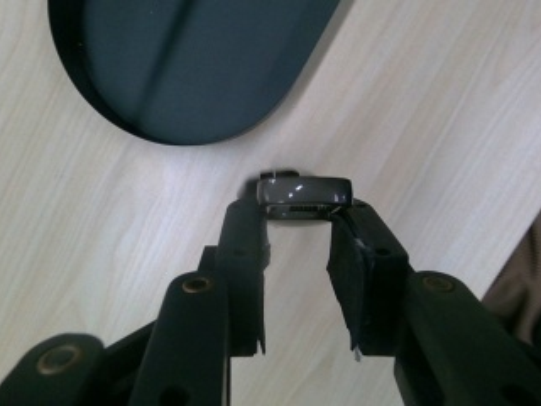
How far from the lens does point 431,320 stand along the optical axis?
62mm

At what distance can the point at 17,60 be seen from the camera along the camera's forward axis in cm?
23.8

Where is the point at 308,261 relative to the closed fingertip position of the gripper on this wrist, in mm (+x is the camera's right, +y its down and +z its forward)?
(19, 33, 142)

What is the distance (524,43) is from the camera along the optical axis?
23.5 centimetres

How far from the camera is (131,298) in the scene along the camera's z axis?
260 mm

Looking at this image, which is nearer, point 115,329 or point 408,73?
point 408,73

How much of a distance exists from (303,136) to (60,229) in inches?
7.13

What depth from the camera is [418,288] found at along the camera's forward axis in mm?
71

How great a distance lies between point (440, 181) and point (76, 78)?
0.240 m

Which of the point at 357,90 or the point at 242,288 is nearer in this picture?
the point at 242,288

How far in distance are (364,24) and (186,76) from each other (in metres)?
0.118

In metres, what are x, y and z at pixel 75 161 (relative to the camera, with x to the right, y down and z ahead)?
(-0.134, -0.028, 0.247)

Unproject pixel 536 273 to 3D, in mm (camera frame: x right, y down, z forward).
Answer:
(223, 59, 311)

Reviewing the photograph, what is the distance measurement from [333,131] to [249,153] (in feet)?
0.189

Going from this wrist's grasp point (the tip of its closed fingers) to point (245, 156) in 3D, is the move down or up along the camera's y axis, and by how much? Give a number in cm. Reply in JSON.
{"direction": "up", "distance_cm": 3.9}

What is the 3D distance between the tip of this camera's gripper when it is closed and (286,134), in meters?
0.140

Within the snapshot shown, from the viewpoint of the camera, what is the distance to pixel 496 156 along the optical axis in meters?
0.245

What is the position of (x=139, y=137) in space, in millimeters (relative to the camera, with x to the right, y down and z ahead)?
(-88, -44, 244)

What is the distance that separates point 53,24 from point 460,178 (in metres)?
0.269

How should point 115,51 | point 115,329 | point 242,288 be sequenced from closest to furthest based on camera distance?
1. point 242,288
2. point 115,51
3. point 115,329

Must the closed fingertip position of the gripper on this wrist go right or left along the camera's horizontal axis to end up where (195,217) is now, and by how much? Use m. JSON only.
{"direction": "left", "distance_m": 0.059}

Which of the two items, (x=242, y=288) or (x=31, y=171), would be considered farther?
(x=31, y=171)

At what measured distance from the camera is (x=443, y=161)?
246mm

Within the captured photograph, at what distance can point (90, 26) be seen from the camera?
9.13 inches

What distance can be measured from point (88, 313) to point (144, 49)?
0.188m

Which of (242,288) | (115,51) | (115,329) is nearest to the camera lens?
(242,288)

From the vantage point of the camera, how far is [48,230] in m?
0.254
